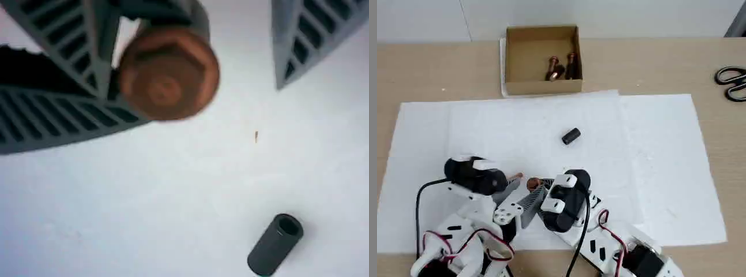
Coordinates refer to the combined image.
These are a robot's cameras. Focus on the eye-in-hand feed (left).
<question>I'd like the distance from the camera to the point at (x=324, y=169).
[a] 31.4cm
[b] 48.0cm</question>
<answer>a</answer>
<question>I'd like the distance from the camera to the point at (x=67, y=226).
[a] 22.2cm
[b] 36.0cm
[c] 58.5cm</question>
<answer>a</answer>
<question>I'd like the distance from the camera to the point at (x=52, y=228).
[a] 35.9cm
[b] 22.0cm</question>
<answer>b</answer>
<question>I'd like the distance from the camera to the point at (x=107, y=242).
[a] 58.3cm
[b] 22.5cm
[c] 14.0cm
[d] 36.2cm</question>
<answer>b</answer>
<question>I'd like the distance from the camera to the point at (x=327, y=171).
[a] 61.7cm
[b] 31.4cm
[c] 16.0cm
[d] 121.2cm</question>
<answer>b</answer>
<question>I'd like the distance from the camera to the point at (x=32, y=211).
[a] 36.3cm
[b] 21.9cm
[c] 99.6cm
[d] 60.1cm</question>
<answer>b</answer>
